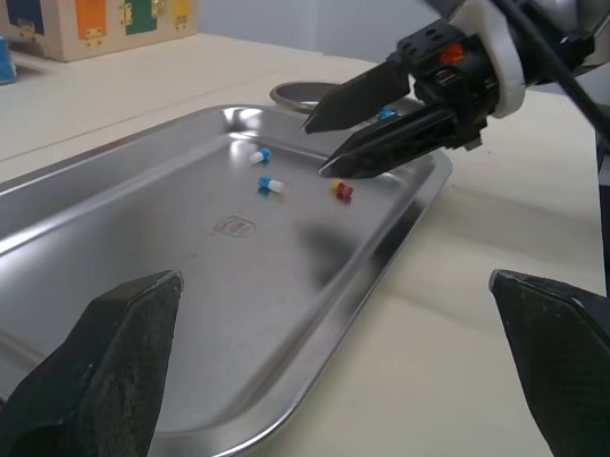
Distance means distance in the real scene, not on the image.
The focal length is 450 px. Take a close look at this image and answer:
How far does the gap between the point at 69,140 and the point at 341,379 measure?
31.4 centimetres

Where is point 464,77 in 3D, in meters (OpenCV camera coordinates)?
(0.078, -0.074, 0.223)

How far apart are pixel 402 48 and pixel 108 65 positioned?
0.474m

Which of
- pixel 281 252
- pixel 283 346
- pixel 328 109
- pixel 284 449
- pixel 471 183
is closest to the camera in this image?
pixel 284 449

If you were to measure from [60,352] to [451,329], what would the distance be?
177 mm

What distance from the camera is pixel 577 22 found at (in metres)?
0.234

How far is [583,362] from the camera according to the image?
0.230 ft

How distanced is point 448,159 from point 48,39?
54.9 cm

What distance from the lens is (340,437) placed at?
15.4cm

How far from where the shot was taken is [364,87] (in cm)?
27.4

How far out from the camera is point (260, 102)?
495 millimetres

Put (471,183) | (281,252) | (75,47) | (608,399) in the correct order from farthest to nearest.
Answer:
(75,47) → (471,183) → (281,252) → (608,399)

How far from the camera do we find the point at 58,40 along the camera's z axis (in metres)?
0.578

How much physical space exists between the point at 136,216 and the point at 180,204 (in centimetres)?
2.9

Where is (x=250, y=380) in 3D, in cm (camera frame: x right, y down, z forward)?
(-2.1, 5.9, 17.1)

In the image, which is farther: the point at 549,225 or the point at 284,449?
the point at 549,225

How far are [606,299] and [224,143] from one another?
34.2 centimetres

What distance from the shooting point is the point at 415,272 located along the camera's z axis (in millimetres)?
240

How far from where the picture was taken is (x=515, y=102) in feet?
0.746

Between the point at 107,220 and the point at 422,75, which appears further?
the point at 107,220

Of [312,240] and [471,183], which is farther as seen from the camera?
[471,183]

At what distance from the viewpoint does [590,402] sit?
6.9 cm

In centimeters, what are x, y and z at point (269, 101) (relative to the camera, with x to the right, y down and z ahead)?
(-3.9, -14.0, 50.1)
